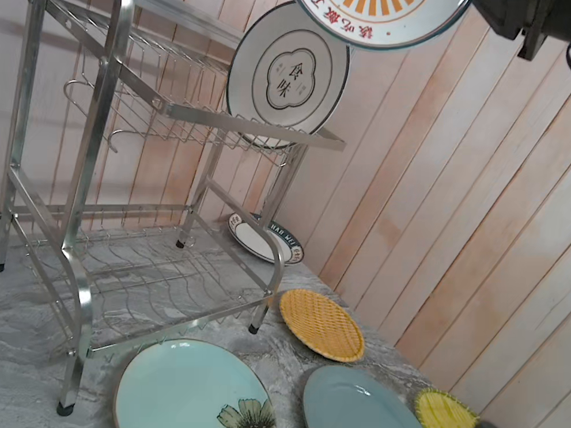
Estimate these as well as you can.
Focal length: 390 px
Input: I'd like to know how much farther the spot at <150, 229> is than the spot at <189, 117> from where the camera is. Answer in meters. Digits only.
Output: 0.439
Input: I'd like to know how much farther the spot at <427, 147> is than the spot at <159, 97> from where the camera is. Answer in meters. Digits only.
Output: 0.542
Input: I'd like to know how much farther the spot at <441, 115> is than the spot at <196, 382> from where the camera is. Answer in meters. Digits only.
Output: 0.335
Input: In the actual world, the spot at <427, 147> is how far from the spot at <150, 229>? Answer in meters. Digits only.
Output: 0.596
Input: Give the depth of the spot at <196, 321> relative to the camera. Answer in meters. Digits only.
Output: 0.498
